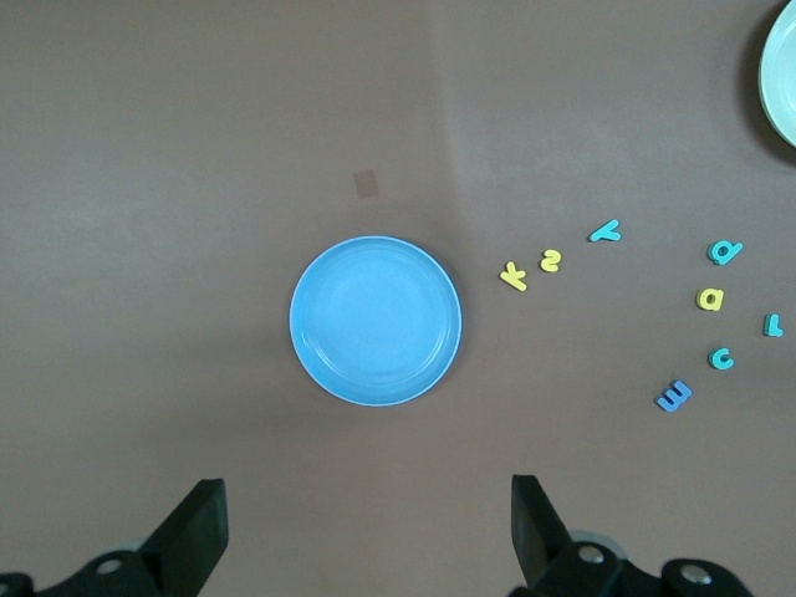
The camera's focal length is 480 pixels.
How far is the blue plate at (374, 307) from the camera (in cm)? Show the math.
Actual size: about 19.6 cm
Opposite edges: (290, 321), (460, 321)
Size in the image = 460 - 290 = 170 px
Distance from the camera = focal length * actual size / size in the image = 480 * 19.6 / 170 = 55.3 cm
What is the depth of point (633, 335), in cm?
56.4
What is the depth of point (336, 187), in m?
0.559
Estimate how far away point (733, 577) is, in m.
0.096
